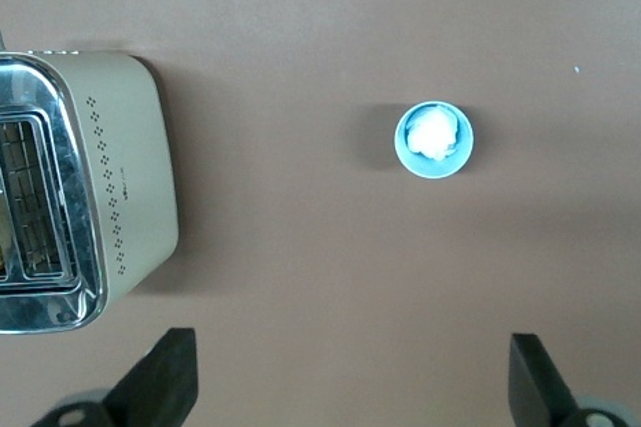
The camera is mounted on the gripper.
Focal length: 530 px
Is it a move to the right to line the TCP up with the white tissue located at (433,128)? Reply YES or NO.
YES

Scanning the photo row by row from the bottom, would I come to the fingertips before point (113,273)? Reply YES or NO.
YES

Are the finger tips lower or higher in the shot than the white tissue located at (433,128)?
lower

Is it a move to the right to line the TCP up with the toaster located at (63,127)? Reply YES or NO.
NO

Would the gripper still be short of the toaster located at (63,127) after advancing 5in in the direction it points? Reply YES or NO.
YES

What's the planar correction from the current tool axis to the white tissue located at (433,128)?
2.3in to the right, 2.4in up

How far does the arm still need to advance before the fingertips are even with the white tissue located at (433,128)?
about 15.7in

